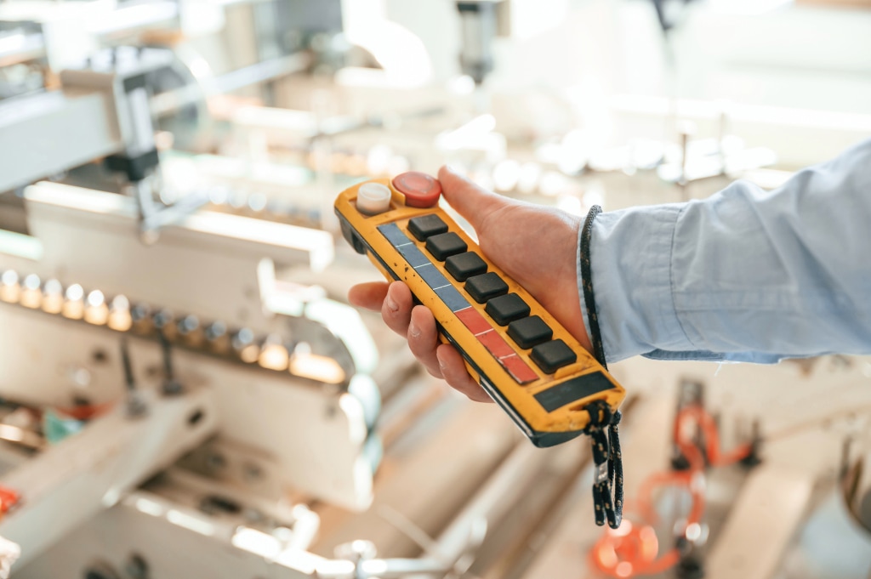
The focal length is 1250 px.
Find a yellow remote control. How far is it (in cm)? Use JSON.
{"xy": [476, 308], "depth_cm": 82.9}
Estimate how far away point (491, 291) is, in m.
0.833
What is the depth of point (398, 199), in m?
0.913
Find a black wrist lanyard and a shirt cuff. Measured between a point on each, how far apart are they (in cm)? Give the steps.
Black wrist lanyard: at (600, 409), depth ≈ 75.2 cm
Shirt cuff: at (634, 282), depth ≈ 82.6 cm
Offset across the image ≈ 8.4 cm
Depth offset = 82.6 - 75.2 = 7.4 cm
Straight-line distance = √(offset across the image² + depth offset²) = √(8.4² + 7.4²) = 11.2 cm
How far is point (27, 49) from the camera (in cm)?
120.9
